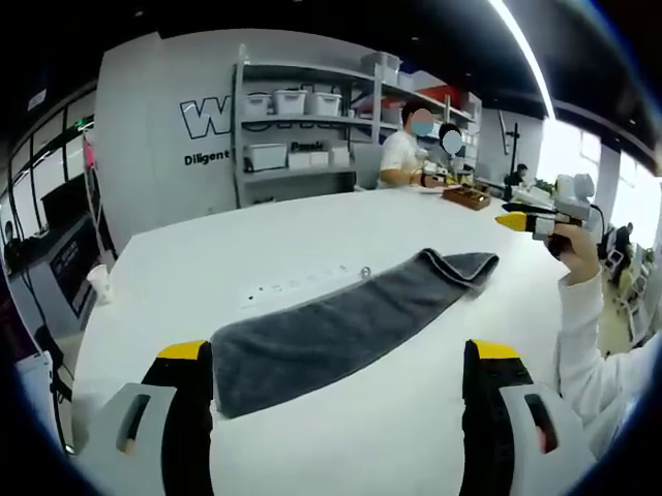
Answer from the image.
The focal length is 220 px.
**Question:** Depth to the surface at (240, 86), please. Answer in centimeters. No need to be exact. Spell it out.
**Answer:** one hundred thirty-six centimetres

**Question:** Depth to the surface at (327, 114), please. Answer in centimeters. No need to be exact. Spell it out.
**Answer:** one hundred ninety-one centimetres

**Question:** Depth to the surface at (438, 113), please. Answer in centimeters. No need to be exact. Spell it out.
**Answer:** three hundred twelve centimetres

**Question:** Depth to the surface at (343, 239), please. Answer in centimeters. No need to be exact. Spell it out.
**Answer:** sixty-seven centimetres

